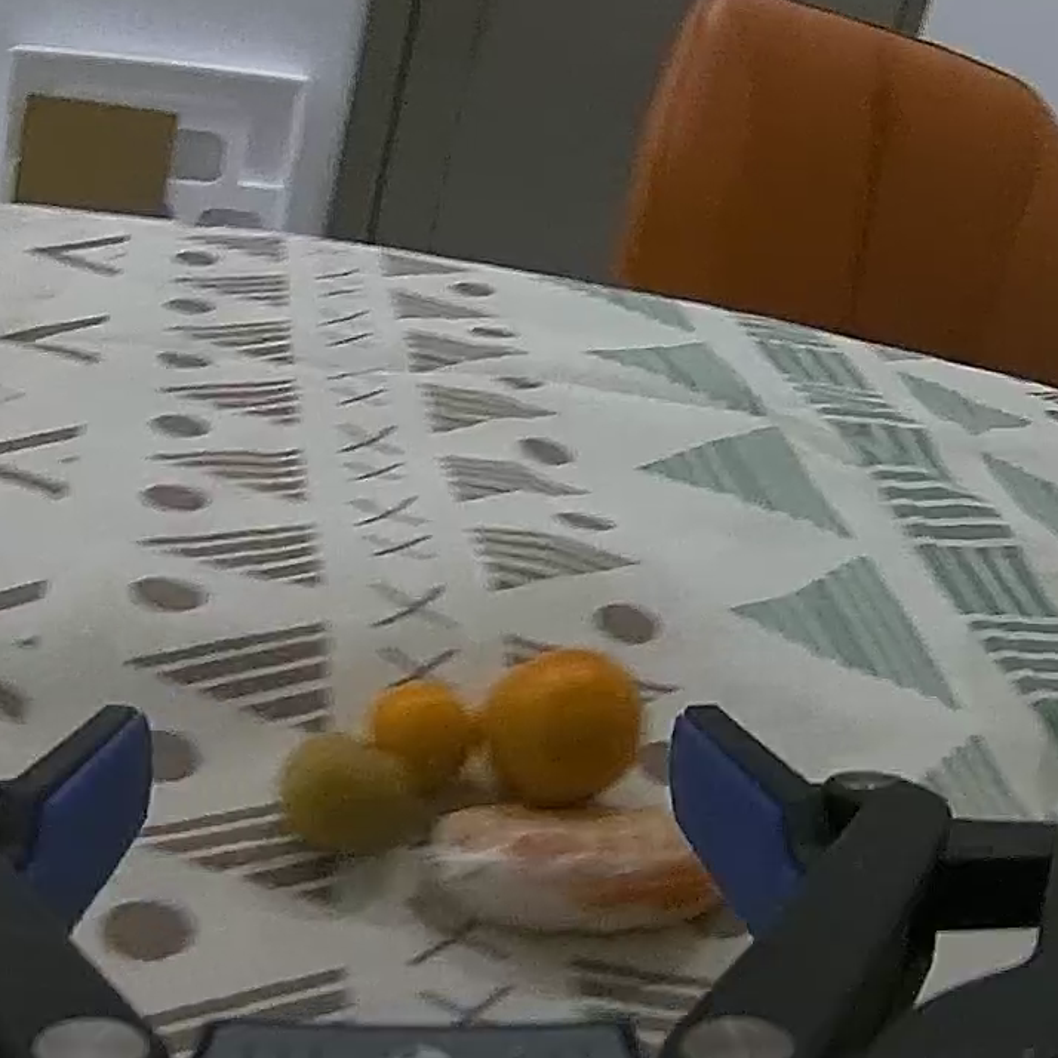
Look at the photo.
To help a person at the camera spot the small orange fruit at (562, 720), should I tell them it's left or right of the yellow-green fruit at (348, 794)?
right
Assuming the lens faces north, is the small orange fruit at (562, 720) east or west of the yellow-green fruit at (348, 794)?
east
